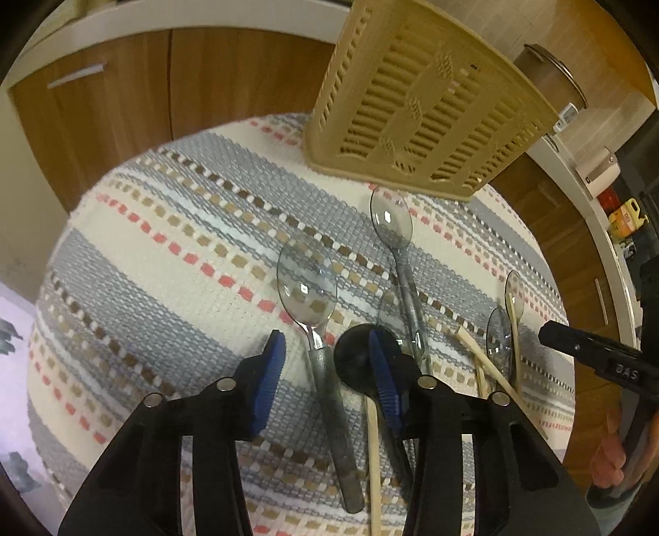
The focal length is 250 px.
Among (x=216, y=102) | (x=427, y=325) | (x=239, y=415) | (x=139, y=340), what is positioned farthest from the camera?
(x=216, y=102)

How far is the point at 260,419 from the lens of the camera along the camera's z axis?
0.067m

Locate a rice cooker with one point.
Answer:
(547, 78)

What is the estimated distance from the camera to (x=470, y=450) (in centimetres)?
13.4

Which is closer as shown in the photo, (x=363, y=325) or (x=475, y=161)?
(x=363, y=325)

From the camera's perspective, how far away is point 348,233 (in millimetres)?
171

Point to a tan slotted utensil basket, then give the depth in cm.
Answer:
[424,103], 12.6 cm

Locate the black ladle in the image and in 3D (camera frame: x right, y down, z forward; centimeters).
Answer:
(354, 363), at (1.3, 4.8, 12.9)

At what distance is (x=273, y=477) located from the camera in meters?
0.099

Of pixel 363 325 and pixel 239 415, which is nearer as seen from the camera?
pixel 239 415

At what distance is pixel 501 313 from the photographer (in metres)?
0.194

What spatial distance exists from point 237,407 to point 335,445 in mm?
77

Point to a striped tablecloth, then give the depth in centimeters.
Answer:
(164, 230), 12.9 centimeters

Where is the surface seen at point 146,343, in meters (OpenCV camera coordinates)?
(-0.097, 0.037, 0.105)

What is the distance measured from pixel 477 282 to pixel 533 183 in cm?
44.8

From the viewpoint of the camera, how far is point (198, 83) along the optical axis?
234 millimetres

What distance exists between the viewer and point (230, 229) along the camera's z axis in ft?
0.474

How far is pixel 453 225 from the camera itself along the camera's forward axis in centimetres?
21.3

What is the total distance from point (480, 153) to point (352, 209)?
0.404 ft

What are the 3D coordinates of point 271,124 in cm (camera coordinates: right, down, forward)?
(-5.1, -13.0, 19.1)

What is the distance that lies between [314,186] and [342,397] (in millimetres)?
141
